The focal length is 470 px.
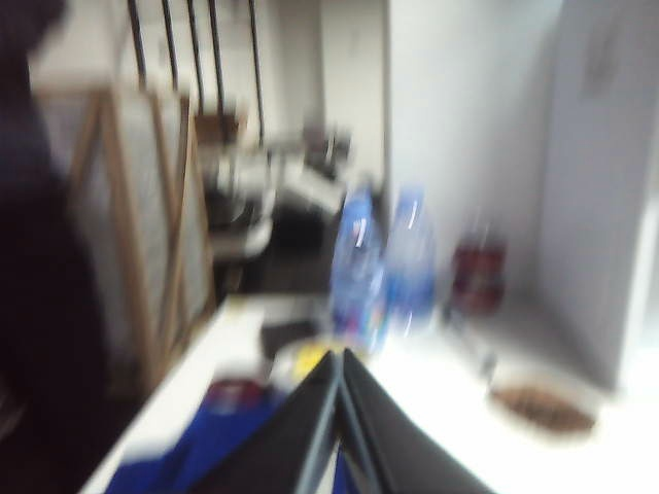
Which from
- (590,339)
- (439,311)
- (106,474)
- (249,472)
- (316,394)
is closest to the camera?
(249,472)

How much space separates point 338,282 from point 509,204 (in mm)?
281

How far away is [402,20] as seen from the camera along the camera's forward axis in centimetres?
59.9

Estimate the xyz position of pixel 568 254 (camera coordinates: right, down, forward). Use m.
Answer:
(0.272, 0.007, 0.554)

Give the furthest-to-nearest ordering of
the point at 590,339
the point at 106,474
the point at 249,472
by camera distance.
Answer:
the point at 590,339
the point at 106,474
the point at 249,472

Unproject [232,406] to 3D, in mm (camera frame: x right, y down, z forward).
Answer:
(-101, 149, 443)

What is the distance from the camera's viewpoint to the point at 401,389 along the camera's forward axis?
0.478 meters

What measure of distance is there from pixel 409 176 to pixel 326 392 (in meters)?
0.605

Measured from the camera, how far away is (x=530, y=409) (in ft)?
1.426

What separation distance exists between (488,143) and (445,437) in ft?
1.304

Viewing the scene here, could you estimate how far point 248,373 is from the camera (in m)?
0.504

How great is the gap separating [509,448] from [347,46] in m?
3.893

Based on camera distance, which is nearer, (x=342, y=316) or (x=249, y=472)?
(x=249, y=472)

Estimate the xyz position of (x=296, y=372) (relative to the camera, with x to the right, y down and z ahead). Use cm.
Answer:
(-4.1, 12.0, 45.2)

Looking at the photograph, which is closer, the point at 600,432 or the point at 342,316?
the point at 600,432

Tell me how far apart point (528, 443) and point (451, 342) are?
0.554 ft

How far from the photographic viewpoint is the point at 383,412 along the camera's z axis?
0.078 meters

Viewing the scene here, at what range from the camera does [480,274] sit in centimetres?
60.5

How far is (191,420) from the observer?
431 millimetres

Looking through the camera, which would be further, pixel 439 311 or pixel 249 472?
pixel 439 311

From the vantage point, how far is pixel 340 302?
0.549 meters

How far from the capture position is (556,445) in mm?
392

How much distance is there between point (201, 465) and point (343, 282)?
247mm
